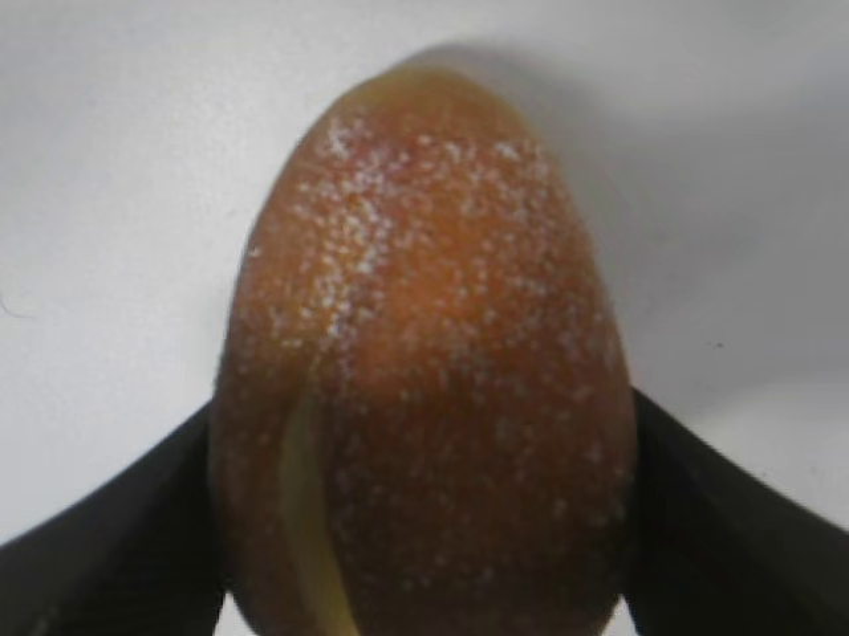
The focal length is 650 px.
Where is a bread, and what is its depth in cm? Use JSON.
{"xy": [425, 333], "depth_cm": 8.0}
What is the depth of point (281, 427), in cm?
8.4
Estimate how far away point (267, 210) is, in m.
0.097
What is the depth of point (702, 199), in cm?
12.9
